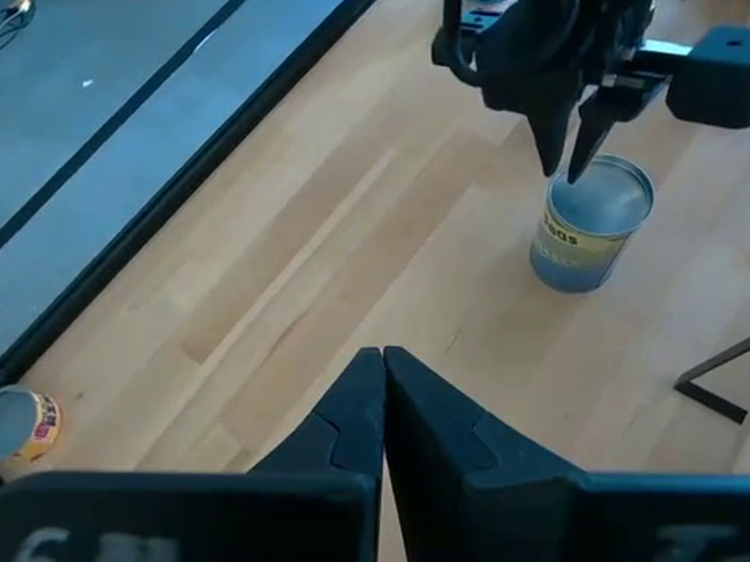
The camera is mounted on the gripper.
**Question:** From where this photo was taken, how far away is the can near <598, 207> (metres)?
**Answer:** Approximately 0.357 m.

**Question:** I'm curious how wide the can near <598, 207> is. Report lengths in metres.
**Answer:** Around 0.063 m across.

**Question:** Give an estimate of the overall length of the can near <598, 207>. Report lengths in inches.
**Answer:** 4.3 in end to end.

